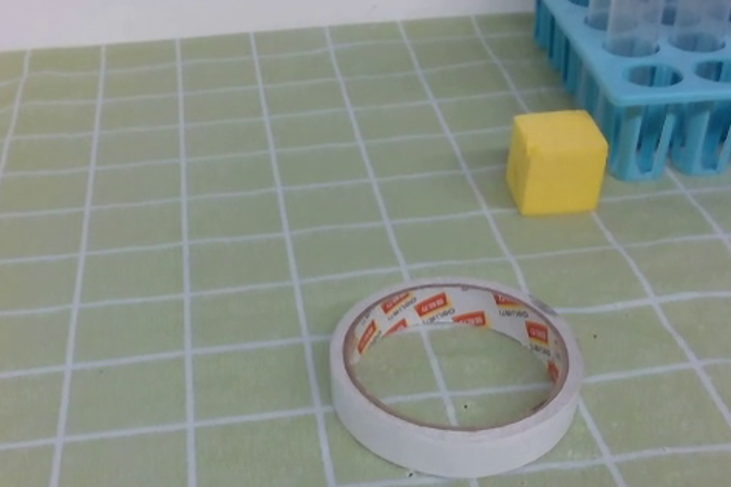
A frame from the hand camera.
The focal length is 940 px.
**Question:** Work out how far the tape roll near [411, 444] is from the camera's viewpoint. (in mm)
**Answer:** 337 mm

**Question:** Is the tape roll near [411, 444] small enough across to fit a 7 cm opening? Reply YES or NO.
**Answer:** NO

